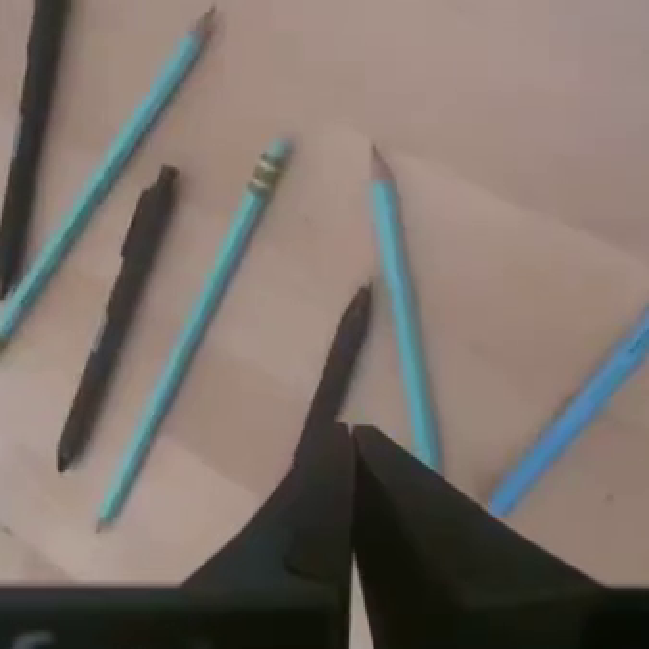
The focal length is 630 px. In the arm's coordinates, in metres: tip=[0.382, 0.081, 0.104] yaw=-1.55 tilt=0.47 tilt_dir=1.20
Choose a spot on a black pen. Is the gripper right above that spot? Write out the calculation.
Black pen: at (338, 375)
Where the gripper would land: (475, 345)
Offset right in the image ≈ -0.045 m
Offset up in the image ≈ -0.013 m
Image right, in the arm's axes = (cos(yaw), sin(yaw)) = (cos(-1.55), sin(-1.55)) = (0.021, -1.000)
Image up, in the arm's axes = (-sin(yaw), cos(yaw)) = (1.000, 0.021)
Move = offset right × image right + offset up × image up = -0.045 × (0.021, -1.000) + (-0.013) × (1.000, 0.021) = (-0.014, 0.045) m
Goal = tip + move = (0.382, 0.081) + (-0.014, 0.045) = (0.368, 0.126) m
Distance to move = √((-0.014)² + 0.045²) = 0.047 m
Lined up (within 0.02 m)? 0.047 ≥ 0.02, so no
